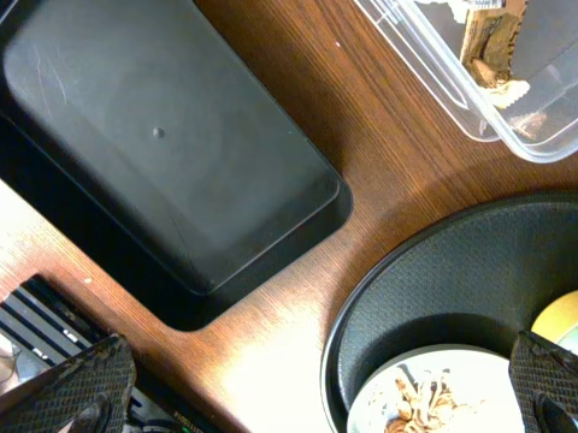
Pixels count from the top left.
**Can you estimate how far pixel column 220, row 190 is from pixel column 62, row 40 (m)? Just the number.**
0.153

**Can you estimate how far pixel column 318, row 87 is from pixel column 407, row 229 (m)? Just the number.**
0.131

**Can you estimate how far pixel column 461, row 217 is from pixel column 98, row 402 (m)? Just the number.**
0.275

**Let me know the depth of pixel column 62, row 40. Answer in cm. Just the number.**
29.3

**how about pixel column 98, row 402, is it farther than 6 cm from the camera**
yep

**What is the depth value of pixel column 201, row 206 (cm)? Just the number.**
32.6

